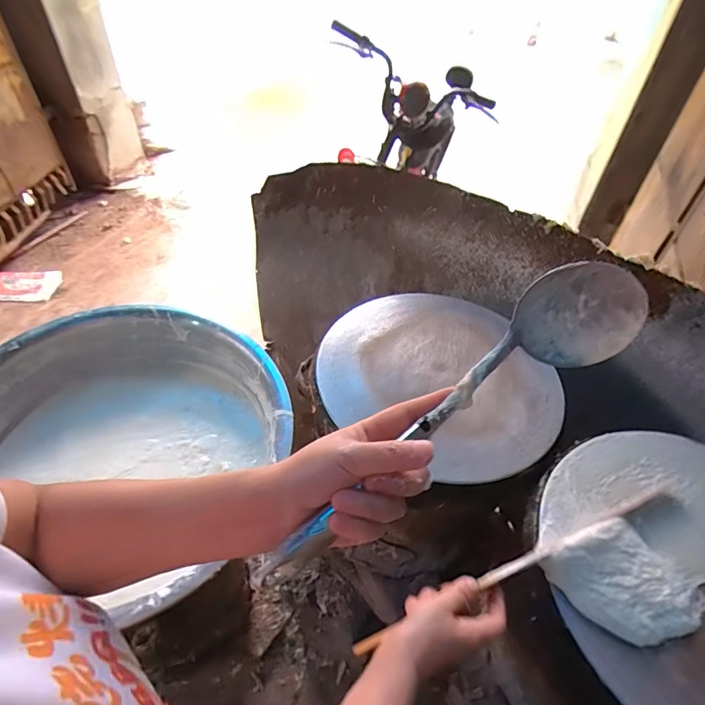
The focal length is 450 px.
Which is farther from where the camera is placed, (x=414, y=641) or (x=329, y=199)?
(x=329, y=199)

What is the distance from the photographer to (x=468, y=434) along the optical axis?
2.035ft

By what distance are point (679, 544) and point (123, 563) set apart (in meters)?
0.575

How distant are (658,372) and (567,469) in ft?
1.121

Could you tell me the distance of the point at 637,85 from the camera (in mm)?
1788

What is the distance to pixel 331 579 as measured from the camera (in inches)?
39.31

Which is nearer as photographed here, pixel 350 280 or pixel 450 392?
pixel 450 392

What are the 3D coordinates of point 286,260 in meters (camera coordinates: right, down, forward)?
(-0.161, -0.223, 1.089)

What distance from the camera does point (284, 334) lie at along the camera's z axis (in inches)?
49.42

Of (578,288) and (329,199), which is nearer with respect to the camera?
(578,288)

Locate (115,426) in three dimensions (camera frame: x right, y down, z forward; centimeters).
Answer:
(-45.8, 14.4, 86.5)

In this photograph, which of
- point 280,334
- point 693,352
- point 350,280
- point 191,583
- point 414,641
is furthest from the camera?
point 280,334

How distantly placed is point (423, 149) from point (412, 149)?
9.1 centimetres

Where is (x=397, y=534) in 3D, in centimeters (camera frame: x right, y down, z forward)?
(7.2, 29.2, 71.9)

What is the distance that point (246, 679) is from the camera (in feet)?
3.743

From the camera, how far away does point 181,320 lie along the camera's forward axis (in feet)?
2.979

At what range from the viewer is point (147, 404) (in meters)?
0.904

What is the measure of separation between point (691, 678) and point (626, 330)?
0.363 meters

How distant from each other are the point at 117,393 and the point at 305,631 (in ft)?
2.612

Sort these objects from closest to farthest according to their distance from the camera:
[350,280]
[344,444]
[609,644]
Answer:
1. [344,444]
2. [609,644]
3. [350,280]

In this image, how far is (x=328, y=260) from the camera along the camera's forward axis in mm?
1096

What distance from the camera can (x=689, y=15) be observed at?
61.71 inches

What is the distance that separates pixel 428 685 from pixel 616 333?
3.733ft
